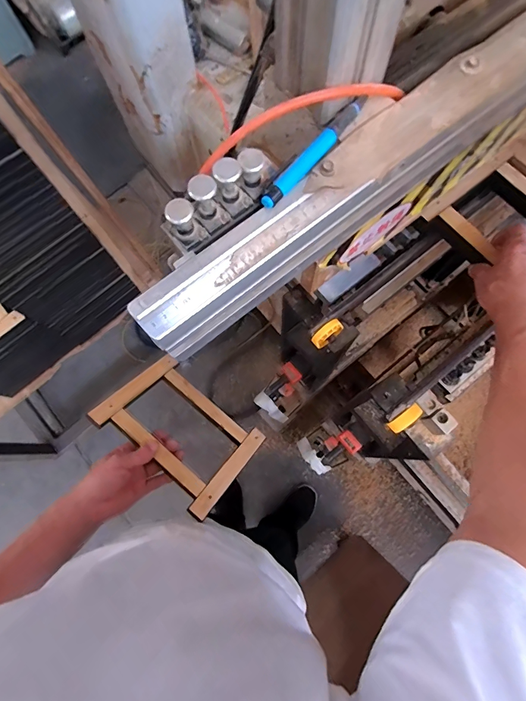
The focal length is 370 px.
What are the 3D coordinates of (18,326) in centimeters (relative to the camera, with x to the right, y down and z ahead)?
(-45.3, -4.5, 67.9)

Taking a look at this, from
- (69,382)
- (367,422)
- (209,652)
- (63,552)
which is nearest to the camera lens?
(209,652)

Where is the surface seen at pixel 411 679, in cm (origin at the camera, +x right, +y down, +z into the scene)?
(8.0, 17.8, 19.8)

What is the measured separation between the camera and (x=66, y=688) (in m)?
0.187

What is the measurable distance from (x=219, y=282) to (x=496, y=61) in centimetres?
30.0

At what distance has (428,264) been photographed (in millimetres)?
721

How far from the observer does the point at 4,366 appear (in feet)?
2.395

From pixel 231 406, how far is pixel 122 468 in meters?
1.027

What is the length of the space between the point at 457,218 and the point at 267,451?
1136 mm

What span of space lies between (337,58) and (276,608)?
465mm

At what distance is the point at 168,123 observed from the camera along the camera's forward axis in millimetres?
822

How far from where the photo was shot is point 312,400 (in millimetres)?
1504

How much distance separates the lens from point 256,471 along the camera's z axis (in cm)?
143.1

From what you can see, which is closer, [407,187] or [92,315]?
[407,187]

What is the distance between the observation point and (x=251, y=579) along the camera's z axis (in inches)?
15.99

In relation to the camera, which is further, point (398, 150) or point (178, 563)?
point (178, 563)

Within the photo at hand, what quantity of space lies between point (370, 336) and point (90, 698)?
94.8 centimetres

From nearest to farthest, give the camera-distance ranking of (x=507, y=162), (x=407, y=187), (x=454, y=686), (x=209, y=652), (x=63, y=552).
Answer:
1. (x=454, y=686)
2. (x=209, y=652)
3. (x=407, y=187)
4. (x=63, y=552)
5. (x=507, y=162)

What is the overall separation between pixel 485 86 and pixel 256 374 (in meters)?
1.303

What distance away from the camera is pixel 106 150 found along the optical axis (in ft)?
6.272

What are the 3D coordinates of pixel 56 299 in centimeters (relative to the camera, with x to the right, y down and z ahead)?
(-38.8, -9.7, 68.8)

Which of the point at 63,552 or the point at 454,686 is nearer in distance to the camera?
the point at 454,686

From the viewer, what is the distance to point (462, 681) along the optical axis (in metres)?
0.189
